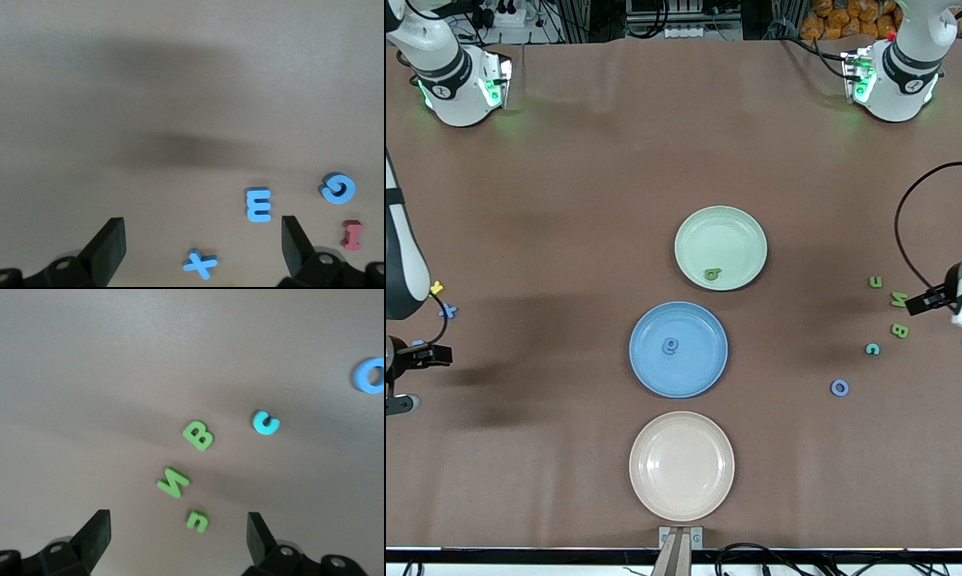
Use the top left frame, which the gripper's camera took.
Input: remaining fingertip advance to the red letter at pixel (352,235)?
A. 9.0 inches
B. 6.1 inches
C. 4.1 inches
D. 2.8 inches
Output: C
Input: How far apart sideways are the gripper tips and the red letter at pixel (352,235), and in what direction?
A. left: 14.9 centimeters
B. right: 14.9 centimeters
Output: B
